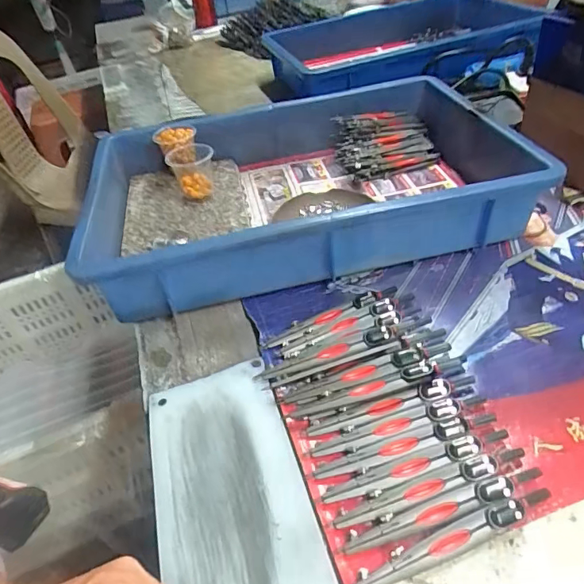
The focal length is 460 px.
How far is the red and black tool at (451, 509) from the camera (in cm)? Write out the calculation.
Edge pixels: (342, 549), (538, 469)
Actual size parallel to the image plane ≈ 12.4 cm
Apparent size = √((538 - 342)² + (549 - 469)²) = 212 px
Depth = focal length · actual size / apparent size = 460 · 12.4 / 212 = 26.9 cm
